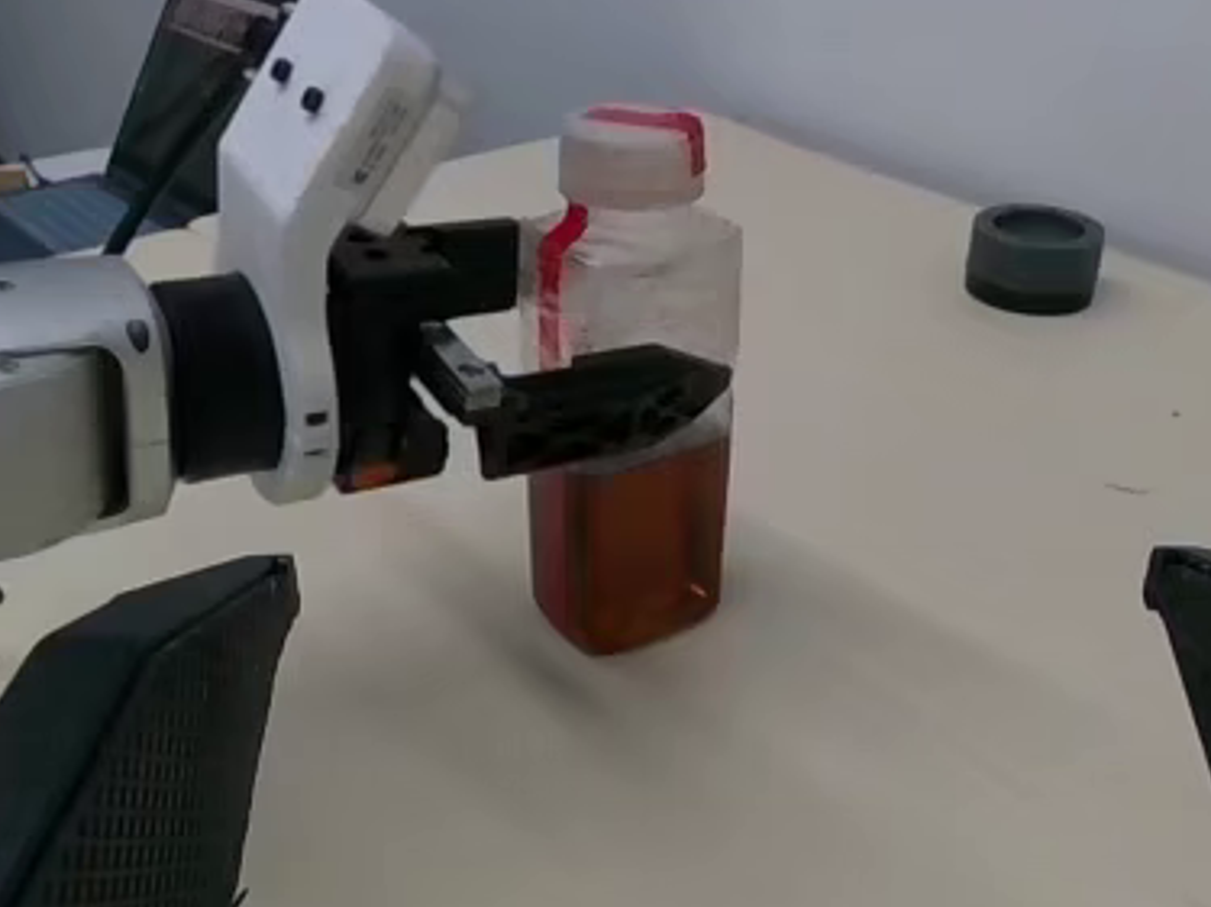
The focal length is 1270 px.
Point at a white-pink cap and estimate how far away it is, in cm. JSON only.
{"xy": [631, 159], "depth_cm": 30.1}
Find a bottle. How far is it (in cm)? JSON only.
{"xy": [631, 266], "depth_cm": 31.1}
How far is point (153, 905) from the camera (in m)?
0.07
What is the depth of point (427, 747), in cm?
35.7
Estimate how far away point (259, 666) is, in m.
0.10
